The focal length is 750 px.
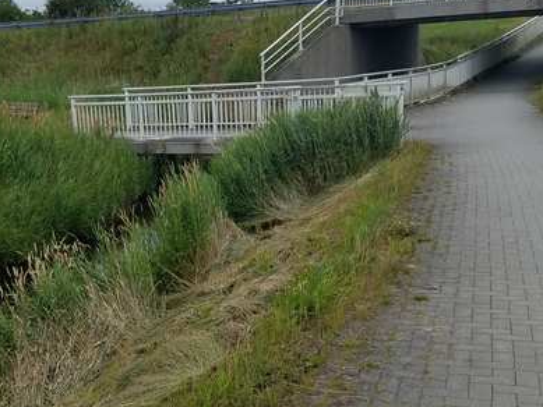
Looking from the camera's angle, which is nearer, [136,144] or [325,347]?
[325,347]

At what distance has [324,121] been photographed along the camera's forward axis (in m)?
12.8

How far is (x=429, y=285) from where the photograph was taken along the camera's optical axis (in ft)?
21.7

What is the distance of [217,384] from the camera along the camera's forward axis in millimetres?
4320

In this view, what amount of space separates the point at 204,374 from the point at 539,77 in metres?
33.8

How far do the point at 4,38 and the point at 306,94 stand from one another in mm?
28468

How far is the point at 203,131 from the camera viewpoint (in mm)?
17704

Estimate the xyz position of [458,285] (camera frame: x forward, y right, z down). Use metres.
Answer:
(6.63, 1.56, 0.69)

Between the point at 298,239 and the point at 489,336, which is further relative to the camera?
the point at 298,239

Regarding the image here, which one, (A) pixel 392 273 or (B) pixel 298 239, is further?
(B) pixel 298 239

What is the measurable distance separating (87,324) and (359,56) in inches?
1110

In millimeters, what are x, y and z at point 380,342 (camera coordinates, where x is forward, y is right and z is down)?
(5276, 728, 946)

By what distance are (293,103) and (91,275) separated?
9078 millimetres

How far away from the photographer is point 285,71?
1121 inches

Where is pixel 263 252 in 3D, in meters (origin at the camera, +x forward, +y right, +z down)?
(7.95, -0.10, 0.52)

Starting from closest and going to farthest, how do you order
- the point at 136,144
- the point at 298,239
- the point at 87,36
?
the point at 298,239, the point at 136,144, the point at 87,36

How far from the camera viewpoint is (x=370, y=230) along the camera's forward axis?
25.4ft

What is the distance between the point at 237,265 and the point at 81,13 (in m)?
50.3

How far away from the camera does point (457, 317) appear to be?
5813mm

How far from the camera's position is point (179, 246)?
8.25 meters

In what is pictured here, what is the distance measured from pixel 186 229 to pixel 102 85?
75.9 feet

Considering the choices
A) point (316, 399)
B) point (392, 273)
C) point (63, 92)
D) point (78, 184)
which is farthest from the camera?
point (63, 92)

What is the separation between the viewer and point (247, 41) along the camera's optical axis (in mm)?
33314
